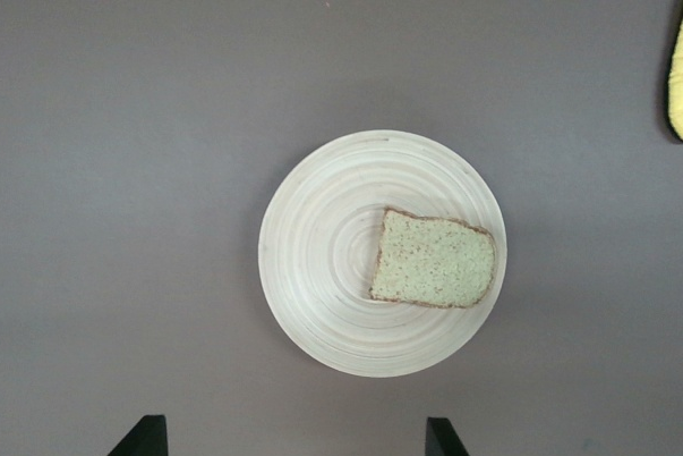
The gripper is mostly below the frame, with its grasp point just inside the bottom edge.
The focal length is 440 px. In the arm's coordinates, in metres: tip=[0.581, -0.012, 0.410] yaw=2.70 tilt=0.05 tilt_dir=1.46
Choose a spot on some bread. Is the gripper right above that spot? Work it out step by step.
Bread: at (435, 261)
Where the gripper would land: (311, 284)
Error right in the image ~ 0.153 m
Error up in the image ~ 0.028 m
Image right, in the arm's axes = (cos(yaw), sin(yaw)) = (cos(2.70), sin(2.70)) = (-0.904, 0.427)
Image up, in the arm's axes = (-sin(yaw), cos(yaw)) = (-0.427, -0.904)
Move = error right * image right + error up * image up = 0.153 * (-0.904, 0.427) + 0.028 * (-0.427, -0.904) = (-0.150, 0.040) m
Target = tip + move = (0.581, -0.012) + (-0.150, 0.040) = (0.431, 0.028) m
Length of the move = sqrt((-0.150)**2 + 0.040**2) = 0.155 m
Lined up (within 0.02 m)? 0.155 >= 0.02, so no
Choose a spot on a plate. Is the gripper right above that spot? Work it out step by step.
Plate: at (324, 214)
Where the gripper would land: (311, 284)
Error right in the image ~ 0.018 m
Error up in the image ~ 0.087 m
Image right, in the arm's axes = (cos(yaw), sin(yaw)) = (cos(2.70), sin(2.70)) = (-0.904, 0.427)
Image up, in the arm's axes = (-sin(yaw), cos(yaw)) = (-0.427, -0.904)
Move = error right * image right + error up * image up = 0.018 * (-0.904, 0.427) + 0.087 * (-0.427, -0.904) = (-0.053, -0.071) m
Target = tip + move = (0.581, -0.012) + (-0.053, -0.071) = (0.528, -0.083) m
Length of the move = sqrt((-0.053)**2 + (-0.071)**2) = 0.089 m
Lined up (within 0.02 m)? 0.089 >= 0.02, so no
